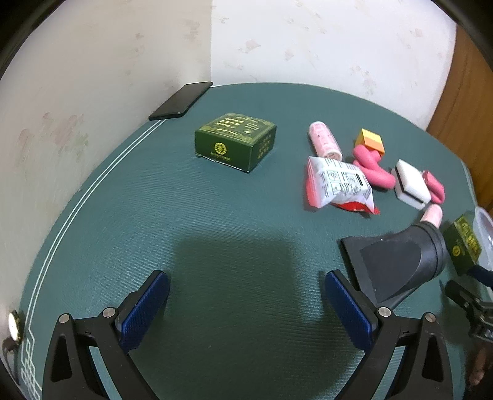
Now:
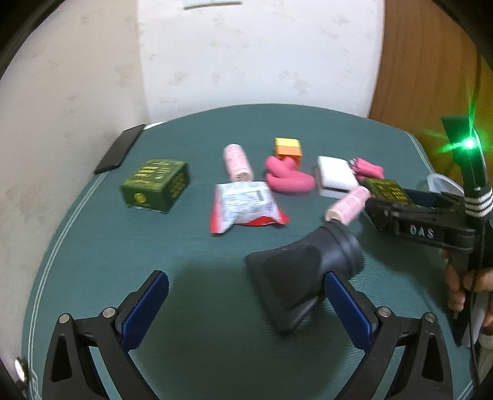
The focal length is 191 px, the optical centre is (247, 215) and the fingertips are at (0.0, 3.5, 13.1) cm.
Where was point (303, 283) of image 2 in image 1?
[401, 276]
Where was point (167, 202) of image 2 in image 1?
[252, 161]
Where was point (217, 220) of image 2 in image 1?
[315, 193]
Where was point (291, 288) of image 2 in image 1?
[388, 278]
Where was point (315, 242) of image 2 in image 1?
[415, 238]
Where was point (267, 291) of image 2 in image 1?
[366, 278]
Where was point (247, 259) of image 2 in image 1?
[342, 242]
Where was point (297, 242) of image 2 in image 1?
[396, 235]
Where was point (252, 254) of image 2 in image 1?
[349, 238]
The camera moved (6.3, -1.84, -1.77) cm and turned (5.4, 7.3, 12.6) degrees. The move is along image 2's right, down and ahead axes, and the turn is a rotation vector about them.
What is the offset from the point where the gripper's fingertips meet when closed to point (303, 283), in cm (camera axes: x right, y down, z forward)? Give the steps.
Same point in image 1: (401, 276)
Lens distortion: too large to triangulate
Depth ~ 11.8 cm
Right of the camera ~ 3.8 cm
Down from the camera ~ 4.6 cm
Offset = (right, down, depth) - fingertips = (3.8, 4.6, 11.8) - (0.0, 3.5, 13.1) = (3.8, 1.1, -1.3) cm
Would closing now pinch that exact spot? maybe
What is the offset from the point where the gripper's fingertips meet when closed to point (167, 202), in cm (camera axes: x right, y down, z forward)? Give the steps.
Same point in image 1: (252, 161)
Lens distortion: too large to triangulate
Depth ~ 20.2 cm
Right of the camera ~ -9.0 cm
Down from the camera ~ -1.4 cm
Offset = (right, down, depth) - fingertips = (-9.0, -1.4, 20.2) - (0.0, 3.5, 13.1) = (-9.0, -4.9, 7.1) cm
Would closing now pinch that exact spot? no
